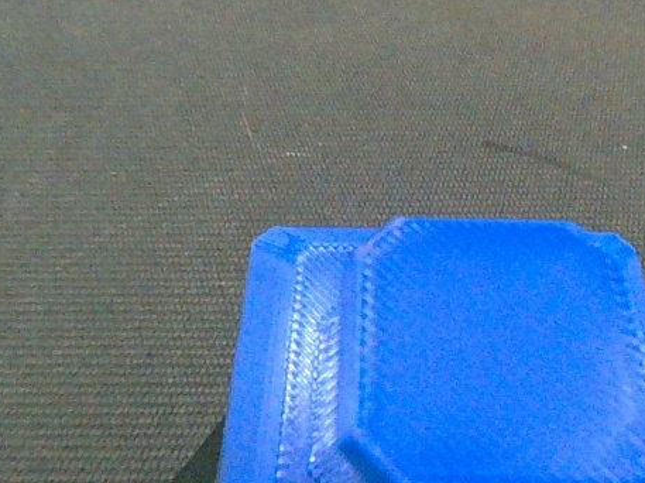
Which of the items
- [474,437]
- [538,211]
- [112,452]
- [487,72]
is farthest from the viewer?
[487,72]

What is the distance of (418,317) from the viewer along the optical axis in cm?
5.8

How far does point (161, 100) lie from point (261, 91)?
0.037m

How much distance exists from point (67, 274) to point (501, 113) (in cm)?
15.2

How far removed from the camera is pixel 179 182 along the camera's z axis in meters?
0.189

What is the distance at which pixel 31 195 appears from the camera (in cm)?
18.9

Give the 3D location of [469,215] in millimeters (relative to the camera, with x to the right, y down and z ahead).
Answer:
(45, -8, 173)

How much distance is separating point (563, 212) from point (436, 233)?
124mm

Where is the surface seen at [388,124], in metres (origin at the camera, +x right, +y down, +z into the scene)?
(0.024, -0.041, 0.202)

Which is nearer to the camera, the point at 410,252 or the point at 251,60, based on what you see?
the point at 410,252

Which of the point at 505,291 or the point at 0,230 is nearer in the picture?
the point at 505,291

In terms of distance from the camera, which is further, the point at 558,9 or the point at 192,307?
the point at 558,9

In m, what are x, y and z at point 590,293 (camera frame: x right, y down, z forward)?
(0.030, 0.006, 0.060)

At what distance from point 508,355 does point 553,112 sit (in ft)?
0.556

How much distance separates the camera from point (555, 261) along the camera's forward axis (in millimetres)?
63

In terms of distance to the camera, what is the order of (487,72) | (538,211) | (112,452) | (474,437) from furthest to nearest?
(487,72)
(538,211)
(112,452)
(474,437)

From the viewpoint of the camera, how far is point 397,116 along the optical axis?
0.670 feet

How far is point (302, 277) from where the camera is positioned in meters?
0.080

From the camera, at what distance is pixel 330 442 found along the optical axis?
6.6 centimetres

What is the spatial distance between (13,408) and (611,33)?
25.3 centimetres

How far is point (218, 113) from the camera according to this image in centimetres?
21.0

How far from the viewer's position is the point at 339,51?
0.232m

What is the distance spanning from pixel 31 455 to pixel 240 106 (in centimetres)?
13.0
